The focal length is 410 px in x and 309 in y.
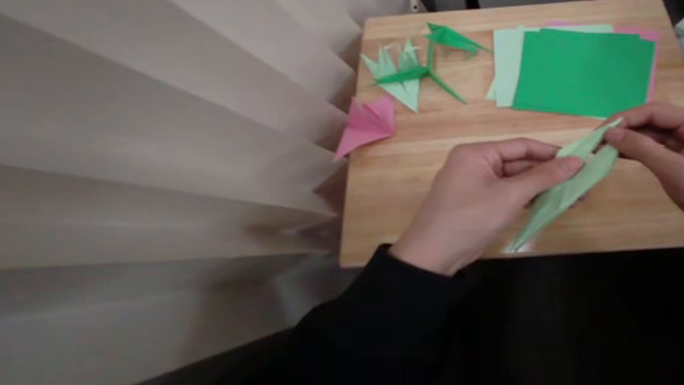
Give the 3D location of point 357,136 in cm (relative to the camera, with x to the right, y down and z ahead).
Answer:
(1.3, -8.0, 48.6)

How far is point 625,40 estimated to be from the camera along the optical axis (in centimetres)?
38.2

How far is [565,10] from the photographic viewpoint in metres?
0.422

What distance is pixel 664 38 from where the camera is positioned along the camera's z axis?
1.189ft

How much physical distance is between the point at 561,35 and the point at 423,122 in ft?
0.740

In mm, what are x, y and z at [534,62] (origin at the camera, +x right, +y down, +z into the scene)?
(209, -194, 425)

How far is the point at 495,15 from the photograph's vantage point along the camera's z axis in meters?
0.462

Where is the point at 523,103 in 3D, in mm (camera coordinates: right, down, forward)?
(189, -124, 423)

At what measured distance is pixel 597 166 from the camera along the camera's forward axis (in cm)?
23.4

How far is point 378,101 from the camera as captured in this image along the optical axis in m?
0.499

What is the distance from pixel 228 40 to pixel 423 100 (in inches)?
8.62

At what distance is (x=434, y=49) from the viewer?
1.594 ft

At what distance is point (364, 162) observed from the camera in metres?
0.492

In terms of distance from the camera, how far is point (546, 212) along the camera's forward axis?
25.1 cm
